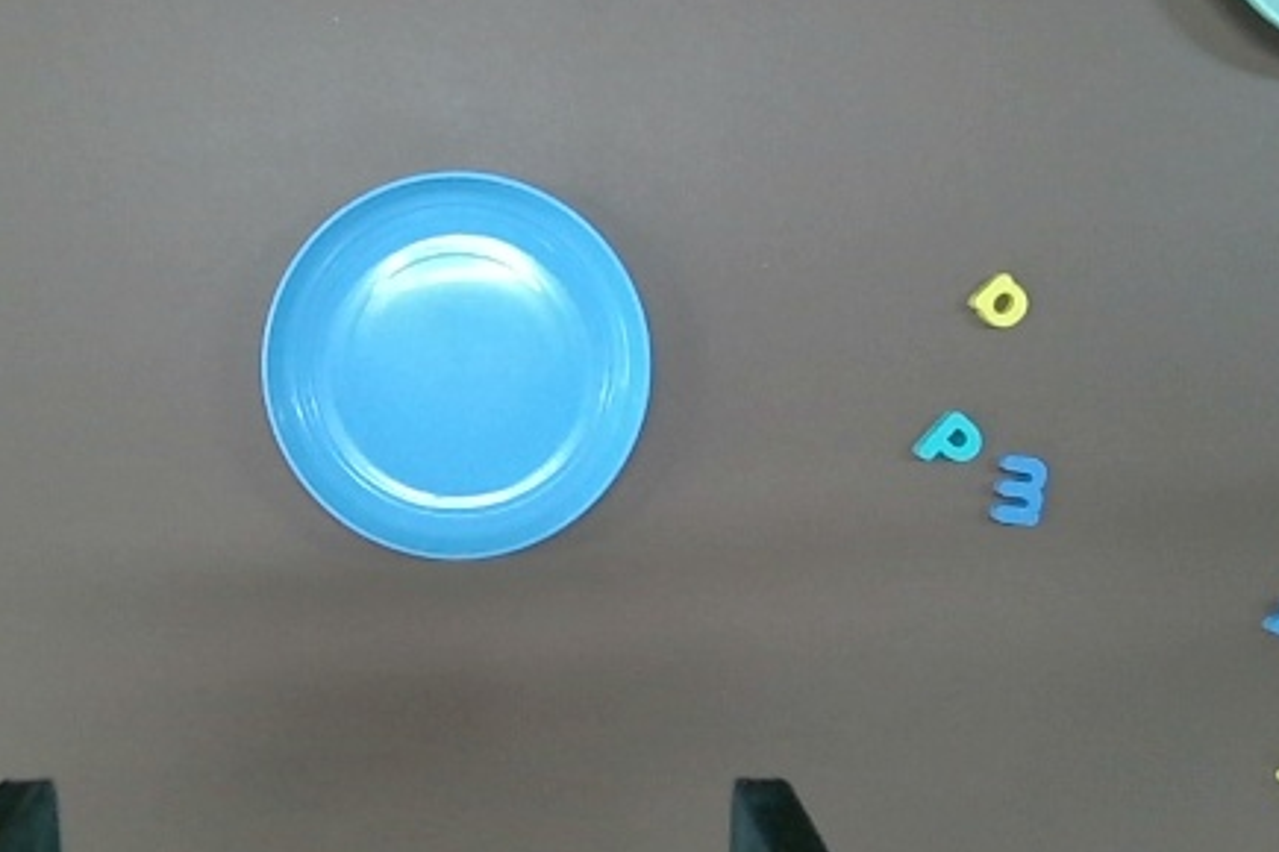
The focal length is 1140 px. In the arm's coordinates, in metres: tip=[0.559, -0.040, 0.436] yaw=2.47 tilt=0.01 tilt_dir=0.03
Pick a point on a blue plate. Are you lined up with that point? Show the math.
Blue plate: pixel (457, 345)
Spot straight below the gripper: (458, 415)
Gap right in the image ~ 0.000 m
Gap up in the image ~ 0.037 m
Image right, in the arm's axes = (cos(yaw), sin(yaw)) = (cos(2.47), sin(2.47)) = (-0.783, 0.622)
Image up, in the arm's axes = (-sin(yaw), cos(yaw)) = (-0.622, -0.783)
Move = gap right * image right + gap up * image up = 0.000 * (-0.783, 0.622) + 0.037 * (-0.622, -0.783) = (-0.023, -0.029) m
New position = tip + move = (0.559, -0.040) + (-0.023, -0.029) = (0.536, -0.069) m
Distance to move = sqrt((-0.023)**2 + (-0.029)**2) = 0.037 m
Lined up (within 0.02 m)? 0.037 >= 0.02, so no
